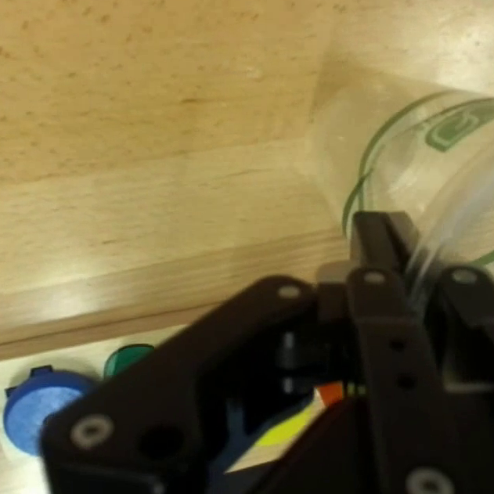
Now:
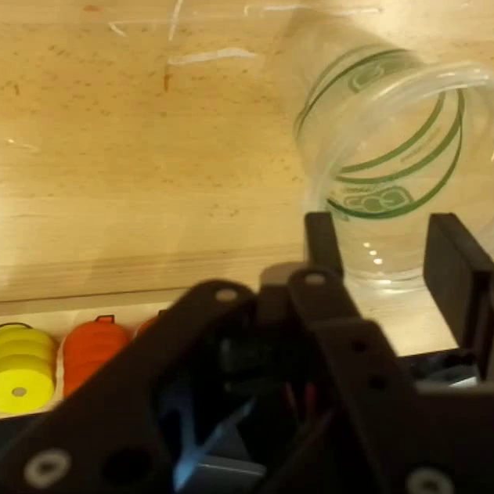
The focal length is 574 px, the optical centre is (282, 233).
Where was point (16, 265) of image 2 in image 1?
[238, 245]
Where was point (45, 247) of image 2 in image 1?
[272, 216]
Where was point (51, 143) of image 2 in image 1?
[277, 61]
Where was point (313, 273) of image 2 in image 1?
on the gripper
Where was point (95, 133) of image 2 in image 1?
[329, 40]
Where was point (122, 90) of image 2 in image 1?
out of view
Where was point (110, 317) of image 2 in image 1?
hidden
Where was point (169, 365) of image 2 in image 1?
on the gripper
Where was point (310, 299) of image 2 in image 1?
on the gripper
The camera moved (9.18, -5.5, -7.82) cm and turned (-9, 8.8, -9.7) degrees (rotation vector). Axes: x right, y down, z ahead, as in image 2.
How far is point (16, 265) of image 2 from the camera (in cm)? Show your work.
Same point in image 1: (238, 245)
Lens distortion: small
Corrected for the turn = (238, 245) rotated by (9, -8.8, 9.7) degrees = (153, 138)
Shift in x = 153 - 16 = 137 px
Pixels from centre = 153 - 282 = -129 px
Depth = (focal length · move right - pixels from centre · move ahead) / shift = (574 · 9.18 - (-129) · (-7.82)) / 137 = (5269.32 - 1008.78) / 137 = 4260.54 / 137 = 31.1 cm
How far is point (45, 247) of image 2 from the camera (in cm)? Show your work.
Same point in image 1: (272, 216)
Lens distortion: small
Corrected for the turn = (272, 216) rotated by (9, -8.8, 9.7) degrees = (193, 115)
Shift in x = 193 - 45 = 148 px
Pixels from centre = 193 - 282 = -89 px
Depth = (focal length · move right - pixels from centre · move ahead) / shift = (574 · 9.18 - (-89) · (-7.82)) / 148 = (5269.32 - 695.98) / 148 = 4573.34 / 148 = 30.9 cm
